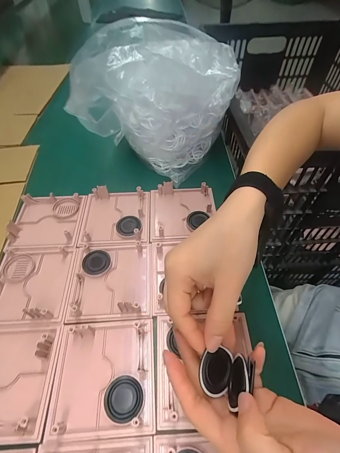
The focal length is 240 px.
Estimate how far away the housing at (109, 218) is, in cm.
38.2
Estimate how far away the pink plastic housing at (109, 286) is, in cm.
32.5
